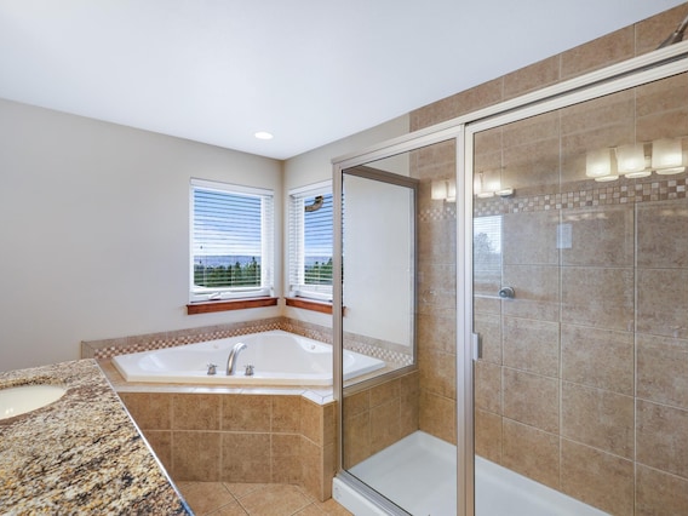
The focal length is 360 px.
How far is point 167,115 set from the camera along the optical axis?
254 centimetres

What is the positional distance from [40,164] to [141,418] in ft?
6.01

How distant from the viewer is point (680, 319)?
1441mm

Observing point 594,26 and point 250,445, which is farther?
point 250,445

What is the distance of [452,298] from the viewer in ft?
6.88

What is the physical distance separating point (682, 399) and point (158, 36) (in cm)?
274

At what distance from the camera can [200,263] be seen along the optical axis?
321cm

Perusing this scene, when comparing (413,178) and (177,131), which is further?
(177,131)

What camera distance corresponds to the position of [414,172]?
219cm

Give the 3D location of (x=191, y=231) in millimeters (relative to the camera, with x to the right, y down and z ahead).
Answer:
(-1350, -232, 3147)

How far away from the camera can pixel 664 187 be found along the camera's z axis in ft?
4.88

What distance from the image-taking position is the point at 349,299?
2.26 m

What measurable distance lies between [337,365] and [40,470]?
1533 millimetres

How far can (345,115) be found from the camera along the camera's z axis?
258 centimetres

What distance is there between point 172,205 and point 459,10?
8.20 ft

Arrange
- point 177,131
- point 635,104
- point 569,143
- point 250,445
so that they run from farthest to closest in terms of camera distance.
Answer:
point 177,131, point 250,445, point 569,143, point 635,104

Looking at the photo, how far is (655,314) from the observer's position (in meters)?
1.57

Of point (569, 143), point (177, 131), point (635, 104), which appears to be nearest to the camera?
point (635, 104)

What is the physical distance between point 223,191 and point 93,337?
1.58 m

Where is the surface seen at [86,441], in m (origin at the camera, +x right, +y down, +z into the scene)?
(-0.56, 0.40, 0.76)

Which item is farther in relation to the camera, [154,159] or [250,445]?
[154,159]

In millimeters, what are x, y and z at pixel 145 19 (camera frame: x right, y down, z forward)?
(-862, -1036, 1542)

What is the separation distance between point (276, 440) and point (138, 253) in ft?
5.92
